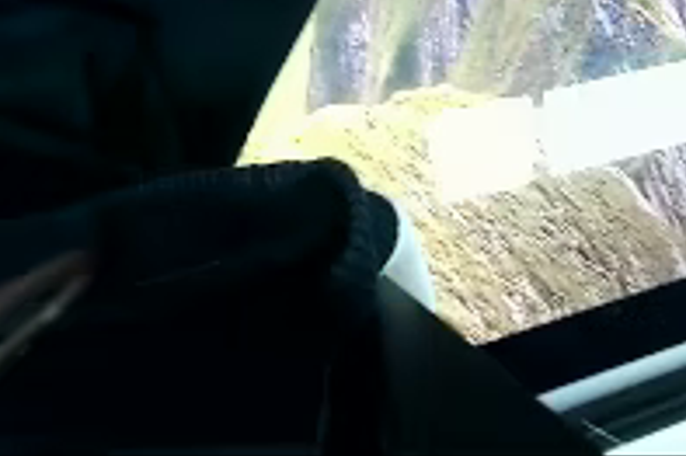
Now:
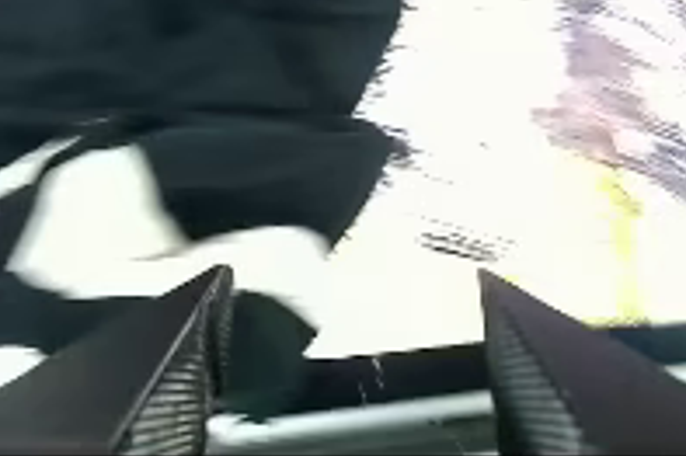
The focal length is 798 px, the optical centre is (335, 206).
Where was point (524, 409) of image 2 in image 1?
on the gripper
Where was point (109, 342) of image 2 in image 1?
on the gripper
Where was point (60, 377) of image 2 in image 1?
on the gripper
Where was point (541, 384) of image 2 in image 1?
on the gripper
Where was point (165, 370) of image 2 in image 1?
on the gripper
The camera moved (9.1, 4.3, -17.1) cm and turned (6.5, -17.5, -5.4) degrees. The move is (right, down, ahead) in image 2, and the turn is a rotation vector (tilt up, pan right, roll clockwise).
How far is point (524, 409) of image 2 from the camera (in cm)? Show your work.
Same point in image 1: it moves with the camera, so can't triangulate
Depth by eye ≈ 13.6 cm
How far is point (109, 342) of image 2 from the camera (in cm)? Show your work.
Same point in image 1: it moves with the camera, so can't triangulate
Depth by eye ≈ 12.3 cm
